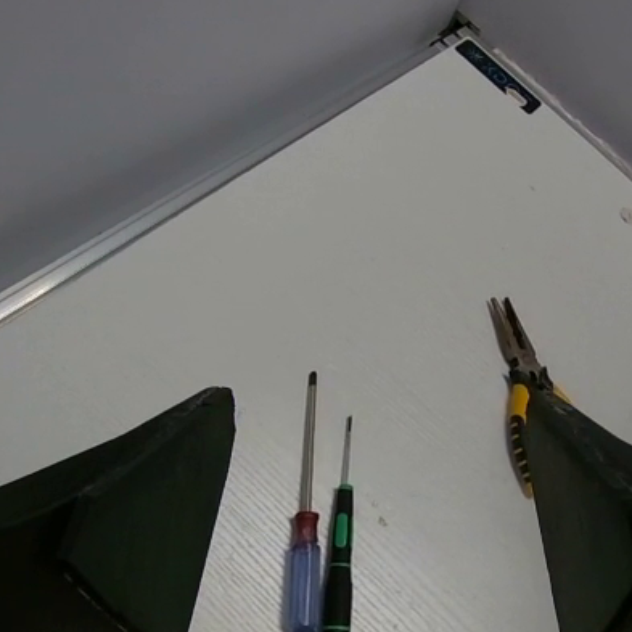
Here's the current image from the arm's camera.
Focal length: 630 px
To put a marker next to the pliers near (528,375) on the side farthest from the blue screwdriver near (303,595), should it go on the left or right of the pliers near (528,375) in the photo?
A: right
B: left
A: right

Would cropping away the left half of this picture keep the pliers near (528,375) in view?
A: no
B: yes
B: yes

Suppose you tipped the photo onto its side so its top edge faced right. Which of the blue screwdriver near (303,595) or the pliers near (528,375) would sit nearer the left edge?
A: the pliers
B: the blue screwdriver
B: the blue screwdriver

